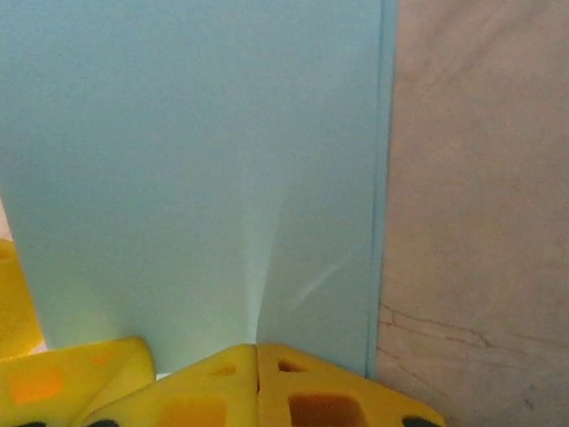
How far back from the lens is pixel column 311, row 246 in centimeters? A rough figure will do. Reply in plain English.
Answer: Along the camera's viewing axis, pixel column 311, row 246 is 8 cm out.
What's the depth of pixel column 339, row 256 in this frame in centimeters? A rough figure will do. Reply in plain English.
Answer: The distance from the camera to pixel column 339, row 256 is 7 cm.
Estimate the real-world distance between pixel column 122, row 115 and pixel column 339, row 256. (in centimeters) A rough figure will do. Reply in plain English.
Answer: Pixel column 122, row 115 and pixel column 339, row 256 sit about 5 cm from each other.
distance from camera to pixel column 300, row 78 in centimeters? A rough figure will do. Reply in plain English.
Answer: Relative to the camera, pixel column 300, row 78 sits at a depth of 7 cm.
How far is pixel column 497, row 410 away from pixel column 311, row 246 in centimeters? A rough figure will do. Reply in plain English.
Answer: The distance from pixel column 497, row 410 to pixel column 311, row 246 is 3 cm.
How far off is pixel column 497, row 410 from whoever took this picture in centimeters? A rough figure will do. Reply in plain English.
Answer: The distance from the camera to pixel column 497, row 410 is 7 cm.
